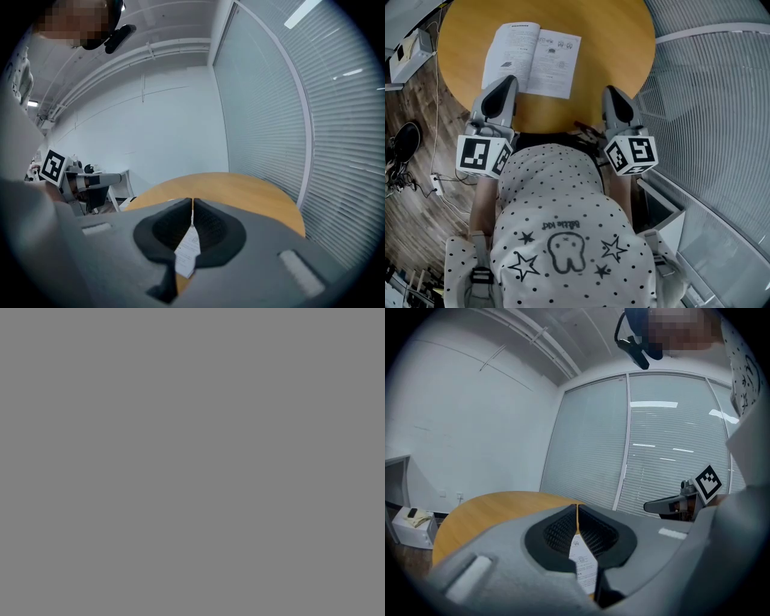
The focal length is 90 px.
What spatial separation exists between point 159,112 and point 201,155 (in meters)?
1.14

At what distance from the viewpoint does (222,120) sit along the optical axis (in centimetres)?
148.4

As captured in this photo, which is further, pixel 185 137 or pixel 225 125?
pixel 185 137

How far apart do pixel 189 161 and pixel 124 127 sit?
5.075 ft

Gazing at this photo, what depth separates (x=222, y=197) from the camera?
0.51 metres

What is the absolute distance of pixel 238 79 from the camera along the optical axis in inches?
30.12

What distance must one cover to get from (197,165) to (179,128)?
0.76 meters

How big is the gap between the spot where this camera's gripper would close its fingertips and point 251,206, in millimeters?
452

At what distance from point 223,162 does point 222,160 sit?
5.0 centimetres

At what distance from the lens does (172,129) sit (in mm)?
1631

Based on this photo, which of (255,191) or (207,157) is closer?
(255,191)

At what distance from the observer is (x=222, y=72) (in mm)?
1055

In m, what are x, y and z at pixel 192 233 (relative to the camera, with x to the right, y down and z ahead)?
(-0.006, 0.306, 0.280)

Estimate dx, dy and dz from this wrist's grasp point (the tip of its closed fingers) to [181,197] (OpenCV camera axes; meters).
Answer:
(-0.075, 0.236, 0.462)

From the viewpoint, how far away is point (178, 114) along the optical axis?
161.1 cm

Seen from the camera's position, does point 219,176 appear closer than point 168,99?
Yes

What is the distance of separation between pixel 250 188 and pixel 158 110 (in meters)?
1.85

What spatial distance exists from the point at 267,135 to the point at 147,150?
181.8 centimetres

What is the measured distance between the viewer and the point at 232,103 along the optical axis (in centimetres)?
104.0

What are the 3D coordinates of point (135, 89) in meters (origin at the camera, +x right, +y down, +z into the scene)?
(-1.255, -1.383, 1.528)

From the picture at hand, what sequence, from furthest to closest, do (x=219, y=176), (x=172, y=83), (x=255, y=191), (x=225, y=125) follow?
(x=172, y=83) > (x=225, y=125) > (x=219, y=176) > (x=255, y=191)

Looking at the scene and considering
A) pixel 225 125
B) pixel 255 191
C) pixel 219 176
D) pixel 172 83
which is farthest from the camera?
pixel 172 83

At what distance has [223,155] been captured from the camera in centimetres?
157.9

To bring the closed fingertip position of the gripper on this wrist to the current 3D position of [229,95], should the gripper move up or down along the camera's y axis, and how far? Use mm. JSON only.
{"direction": "up", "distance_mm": 833}

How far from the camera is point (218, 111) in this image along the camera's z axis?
4.946 ft

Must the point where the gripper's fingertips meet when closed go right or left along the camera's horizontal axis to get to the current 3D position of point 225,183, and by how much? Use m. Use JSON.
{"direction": "right", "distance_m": 0.254}

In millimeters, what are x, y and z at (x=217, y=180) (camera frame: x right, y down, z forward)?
(202, 230, 759)
